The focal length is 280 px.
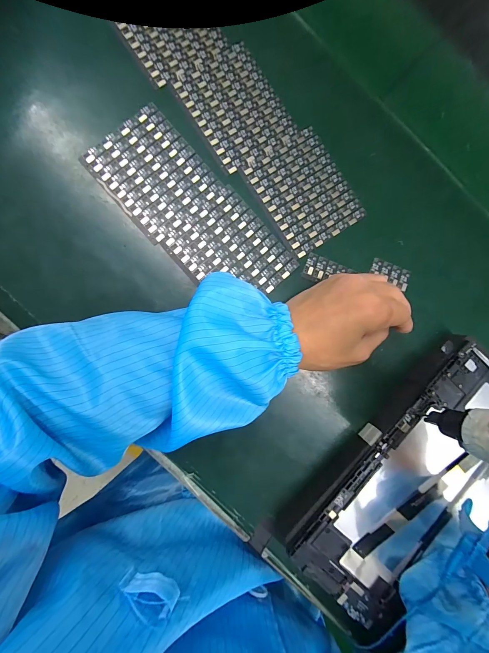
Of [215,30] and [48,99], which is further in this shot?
[48,99]

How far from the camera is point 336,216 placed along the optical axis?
26.8 centimetres

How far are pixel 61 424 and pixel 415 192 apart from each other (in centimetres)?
36.9

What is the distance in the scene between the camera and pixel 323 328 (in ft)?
0.680

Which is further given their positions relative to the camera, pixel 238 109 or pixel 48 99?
pixel 48 99

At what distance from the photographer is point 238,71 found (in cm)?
26.3

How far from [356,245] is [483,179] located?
14.8 centimetres

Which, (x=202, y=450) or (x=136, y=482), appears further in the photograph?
(x=136, y=482)

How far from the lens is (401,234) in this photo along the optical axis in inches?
10.87

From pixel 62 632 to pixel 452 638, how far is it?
10.35 inches

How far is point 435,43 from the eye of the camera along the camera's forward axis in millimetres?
287

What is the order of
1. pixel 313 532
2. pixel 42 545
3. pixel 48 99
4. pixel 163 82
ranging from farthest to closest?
pixel 48 99 → pixel 163 82 → pixel 313 532 → pixel 42 545

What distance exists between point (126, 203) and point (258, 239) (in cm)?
12.3

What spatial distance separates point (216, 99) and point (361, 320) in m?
0.243

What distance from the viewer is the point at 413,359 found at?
0.257 metres

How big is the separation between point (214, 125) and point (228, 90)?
37mm

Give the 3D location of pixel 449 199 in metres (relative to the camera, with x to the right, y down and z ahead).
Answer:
(0.208, -0.129, 0.282)

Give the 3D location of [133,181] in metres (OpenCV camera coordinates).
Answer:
(-0.101, -0.131, 0.252)

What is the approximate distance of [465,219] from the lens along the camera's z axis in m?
0.287

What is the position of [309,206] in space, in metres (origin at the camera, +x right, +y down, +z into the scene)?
(0.062, -0.115, 0.266)

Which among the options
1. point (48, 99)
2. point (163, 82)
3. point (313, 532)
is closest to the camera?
point (313, 532)

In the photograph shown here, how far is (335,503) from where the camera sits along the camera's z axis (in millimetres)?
235

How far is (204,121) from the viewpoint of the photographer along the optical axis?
0.259 metres
